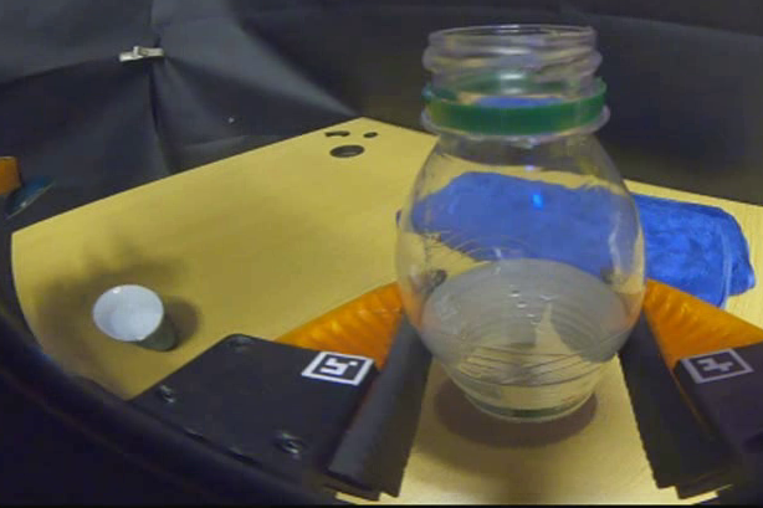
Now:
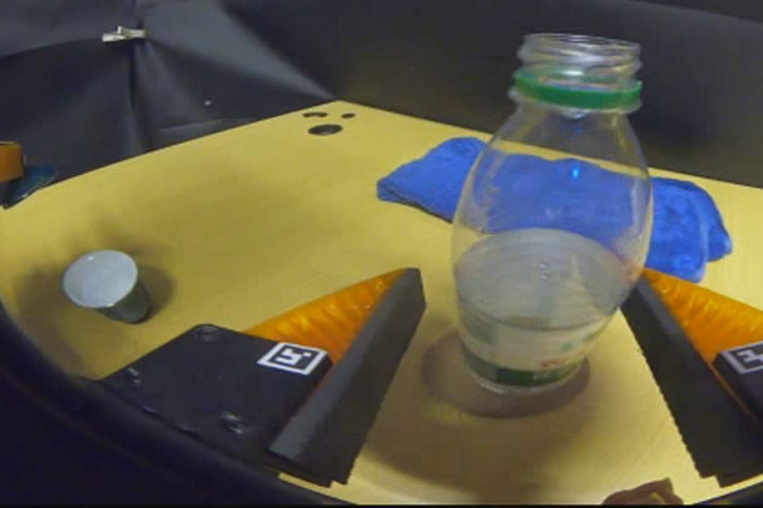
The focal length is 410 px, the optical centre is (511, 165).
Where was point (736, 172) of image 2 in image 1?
out of view
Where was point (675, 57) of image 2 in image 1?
[704, 80]
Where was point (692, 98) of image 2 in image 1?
[722, 121]
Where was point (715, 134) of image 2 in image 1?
[746, 157]
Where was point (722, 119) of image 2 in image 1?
[752, 142]
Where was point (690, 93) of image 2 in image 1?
[719, 116]
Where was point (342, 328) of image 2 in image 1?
on the gripper
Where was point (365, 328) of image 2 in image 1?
on the gripper
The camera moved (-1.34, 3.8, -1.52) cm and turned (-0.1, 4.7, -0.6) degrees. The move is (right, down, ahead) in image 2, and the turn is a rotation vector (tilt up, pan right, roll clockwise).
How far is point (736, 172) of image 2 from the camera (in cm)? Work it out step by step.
Match in image 1: out of view, so can't triangulate
Depth by eye ≈ 50.9 cm
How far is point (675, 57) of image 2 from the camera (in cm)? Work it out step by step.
Match in image 1: (704, 80)
Lens distortion: too large to triangulate
Depth by eye ≈ 47.1 cm
